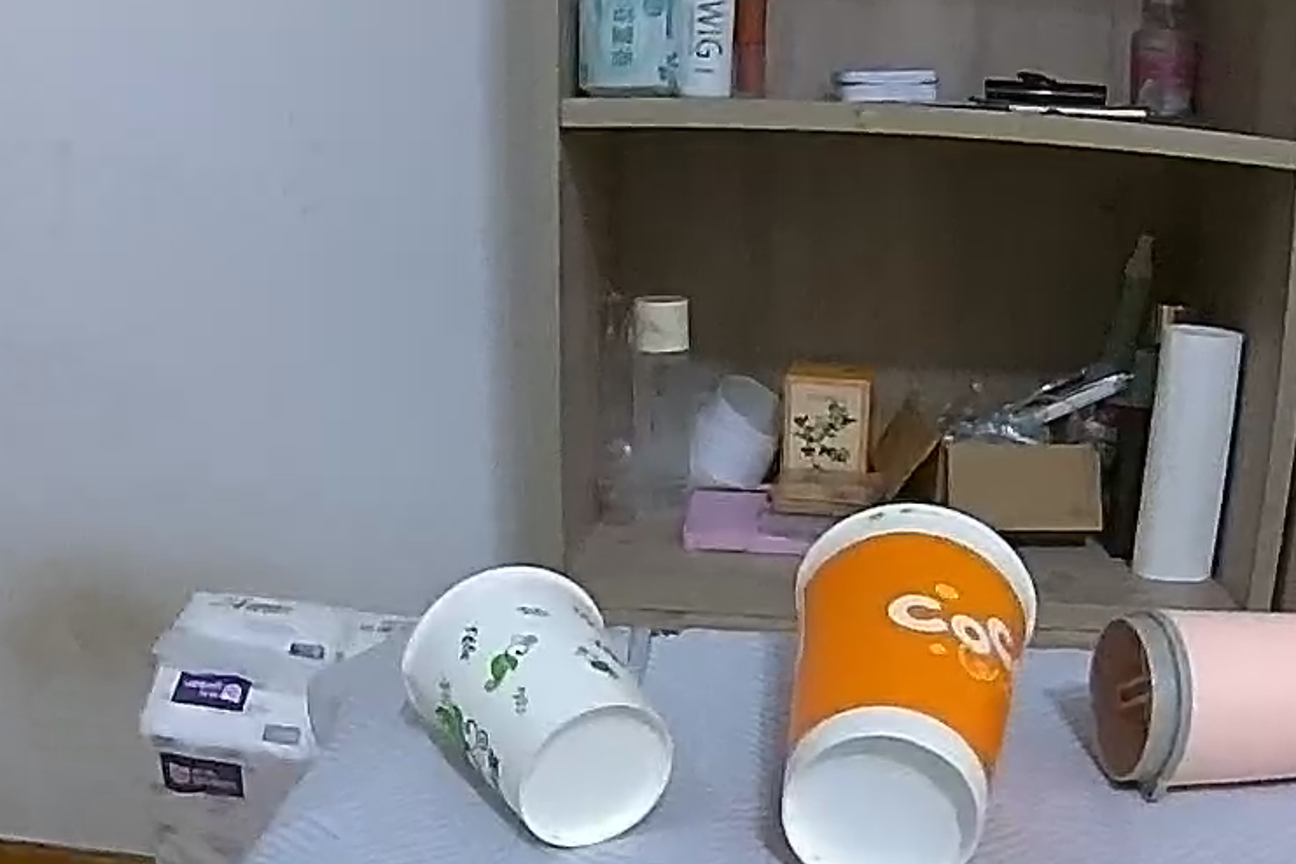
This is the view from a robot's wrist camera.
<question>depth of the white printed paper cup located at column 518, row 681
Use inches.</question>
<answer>15.9 inches.</answer>
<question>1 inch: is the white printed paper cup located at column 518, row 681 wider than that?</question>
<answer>Yes.</answer>
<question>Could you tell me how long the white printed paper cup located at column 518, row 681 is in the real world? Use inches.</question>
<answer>3.9 inches.</answer>
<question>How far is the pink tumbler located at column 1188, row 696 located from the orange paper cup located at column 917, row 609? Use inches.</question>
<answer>3.9 inches.</answer>
